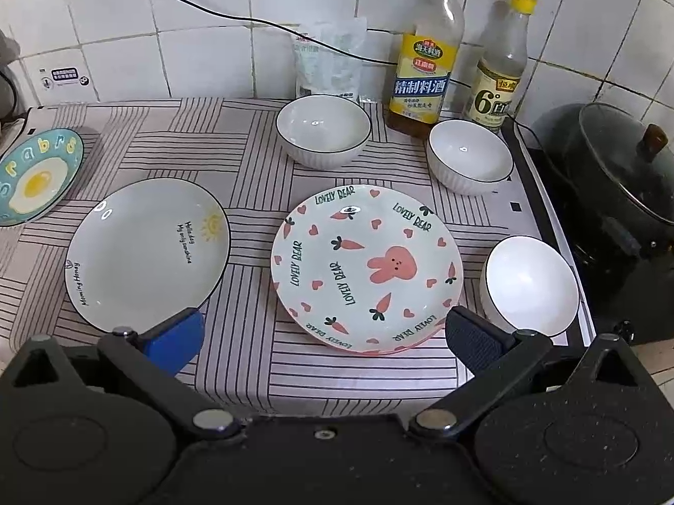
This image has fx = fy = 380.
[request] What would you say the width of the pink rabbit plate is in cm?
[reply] 19.3 cm
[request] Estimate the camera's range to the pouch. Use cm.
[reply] 47.9 cm
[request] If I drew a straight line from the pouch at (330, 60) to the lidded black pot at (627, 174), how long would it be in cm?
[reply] 44.0 cm
